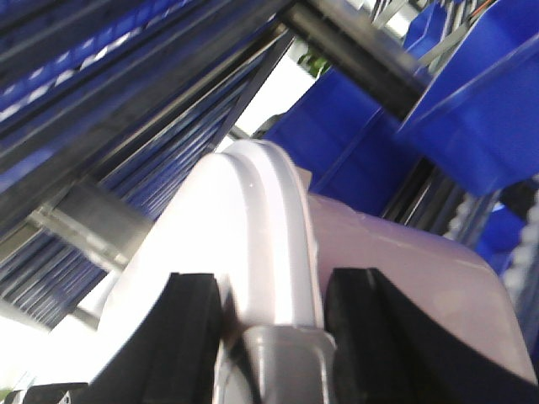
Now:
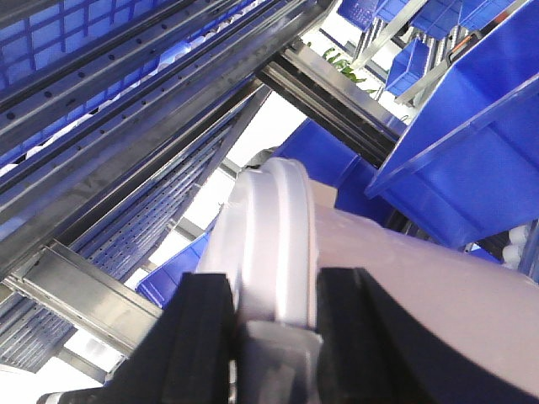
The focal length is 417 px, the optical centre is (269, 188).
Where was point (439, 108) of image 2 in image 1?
[468, 57]
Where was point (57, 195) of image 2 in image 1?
[87, 125]
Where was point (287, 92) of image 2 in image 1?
[310, 40]
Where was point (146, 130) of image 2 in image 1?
[171, 67]
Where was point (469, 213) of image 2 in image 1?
[502, 156]
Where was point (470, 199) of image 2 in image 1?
[504, 140]
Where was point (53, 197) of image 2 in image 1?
[83, 127]
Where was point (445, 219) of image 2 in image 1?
[475, 164]
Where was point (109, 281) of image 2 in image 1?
[138, 216]
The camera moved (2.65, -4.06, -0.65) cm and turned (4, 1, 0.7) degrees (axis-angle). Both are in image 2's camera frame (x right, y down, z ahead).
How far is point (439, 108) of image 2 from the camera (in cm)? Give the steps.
Same point in image 1: (468, 57)
Lens distortion: small
Without the rotation = (468, 57) rotated by (-4, -1, -0.7) degrees = (454, 87)
Shift in y = 87 - 108 = -21 px
Pixels from centre = 87 - 188 = -101 px
Depth = (focal length * move down - pixels from centre * move ahead) / shift = (417 * (-4.06) - (-101) * (-0.65)) / (-21) = (-1693.02 - 65.65) / (-21) = -1758.67 / (-21) = 83.7 cm
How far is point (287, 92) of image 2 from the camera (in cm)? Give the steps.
Same point in image 1: (310, 40)
Lens distortion: small
Without the rotation = (310, 40) rotated by (-4, -1, -0.7) degrees = (300, 72)
Shift in y = 72 - 92 = -20 px
Pixels from centre = 72 - 188 = -116 px
Depth = (focal length * move down - pixels from centre * move ahead) / shift = (417 * (-4.06) - (-116) * (-0.65)) / (-20) = (-1693.02 - 75.4) / (-20) = -1768.42 / (-20) = 88.4 cm
